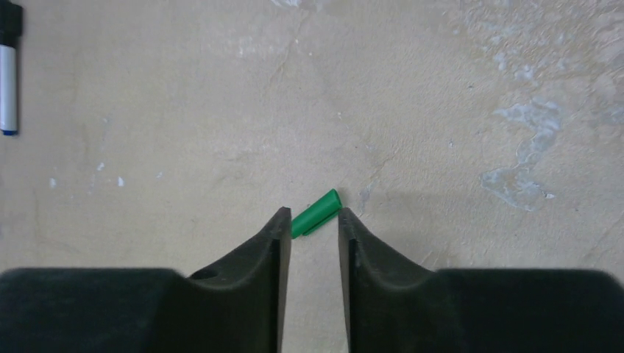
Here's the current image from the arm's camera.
- How far must you still advance to be level with the small green plastic cap seen at (318, 212) in centimeters?
- roughly 3 centimeters
